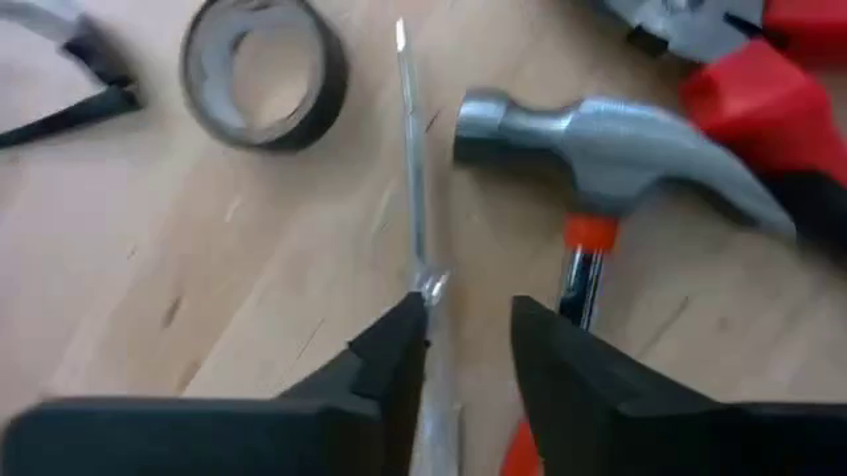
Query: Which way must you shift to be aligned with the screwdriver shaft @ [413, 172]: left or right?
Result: The screwdriver shaft @ [413, 172]? left.
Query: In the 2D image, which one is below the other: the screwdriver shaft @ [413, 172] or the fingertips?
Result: The fingertips appear below the screwdriver shaft @ [413, 172] in the 2D image.
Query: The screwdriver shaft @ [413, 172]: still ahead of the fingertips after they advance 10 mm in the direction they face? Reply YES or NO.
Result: YES.
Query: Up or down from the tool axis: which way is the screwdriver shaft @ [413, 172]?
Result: You'd move up.
